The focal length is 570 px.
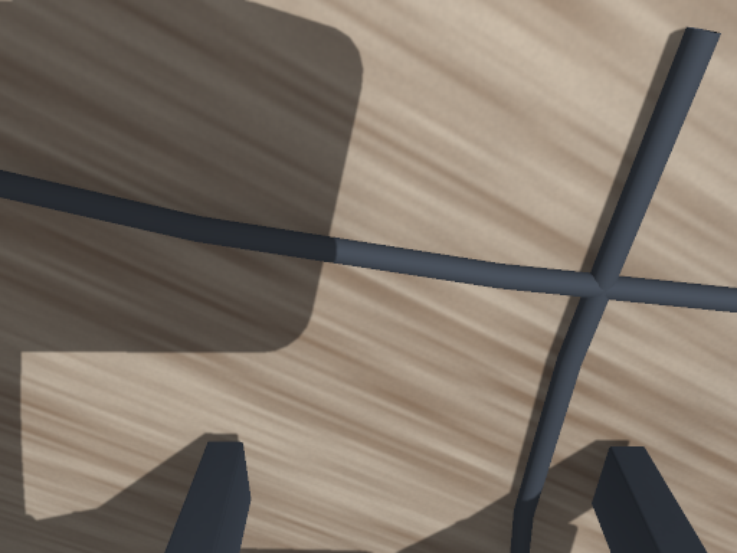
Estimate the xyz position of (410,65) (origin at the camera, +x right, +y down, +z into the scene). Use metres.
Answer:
(0.005, -0.025, 0.068)

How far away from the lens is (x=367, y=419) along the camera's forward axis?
0.10 metres

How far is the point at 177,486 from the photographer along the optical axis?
107 mm

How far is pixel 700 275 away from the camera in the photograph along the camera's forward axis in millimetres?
82

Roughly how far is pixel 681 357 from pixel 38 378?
0.10m

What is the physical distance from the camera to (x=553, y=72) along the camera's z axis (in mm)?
69

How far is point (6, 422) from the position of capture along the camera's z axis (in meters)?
0.10

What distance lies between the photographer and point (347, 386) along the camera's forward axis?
0.309 ft

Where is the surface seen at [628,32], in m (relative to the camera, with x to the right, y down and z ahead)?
(0.030, -0.028, 0.066)

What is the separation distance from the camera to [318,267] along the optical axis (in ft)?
0.27

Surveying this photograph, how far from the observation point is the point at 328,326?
8.8cm

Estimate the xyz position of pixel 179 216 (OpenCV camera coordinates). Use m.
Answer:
(-0.025, -0.008, 0.076)

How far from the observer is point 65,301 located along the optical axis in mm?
87
